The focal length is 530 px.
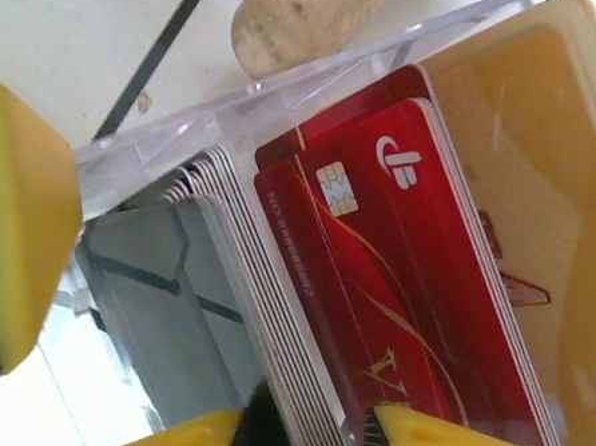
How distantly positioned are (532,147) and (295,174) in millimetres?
46

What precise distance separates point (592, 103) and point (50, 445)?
5.61 inches

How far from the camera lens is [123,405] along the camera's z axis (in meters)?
0.136

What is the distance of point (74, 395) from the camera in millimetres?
133

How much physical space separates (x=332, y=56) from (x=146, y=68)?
54mm

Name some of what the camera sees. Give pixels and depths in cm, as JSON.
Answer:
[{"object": "credit cards", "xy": [406, 291], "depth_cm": 10.2}]

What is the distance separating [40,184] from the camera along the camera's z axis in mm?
66

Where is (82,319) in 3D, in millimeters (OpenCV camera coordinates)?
(-56, 25, 135)

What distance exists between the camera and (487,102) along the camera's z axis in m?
0.099

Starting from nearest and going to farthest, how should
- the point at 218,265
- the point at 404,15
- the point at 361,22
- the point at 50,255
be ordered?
the point at 50,255 → the point at 218,265 → the point at 361,22 → the point at 404,15

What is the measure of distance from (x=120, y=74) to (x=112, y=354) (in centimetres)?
7.4

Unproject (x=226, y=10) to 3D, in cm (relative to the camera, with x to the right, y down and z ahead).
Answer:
(-2.0, -6.1, 15.2)

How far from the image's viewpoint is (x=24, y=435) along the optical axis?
129 millimetres

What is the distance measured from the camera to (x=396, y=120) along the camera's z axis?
3.78 inches

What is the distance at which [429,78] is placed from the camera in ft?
0.338

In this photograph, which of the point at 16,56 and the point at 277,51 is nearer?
the point at 277,51

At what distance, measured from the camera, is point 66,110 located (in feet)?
0.451

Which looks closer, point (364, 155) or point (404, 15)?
point (364, 155)
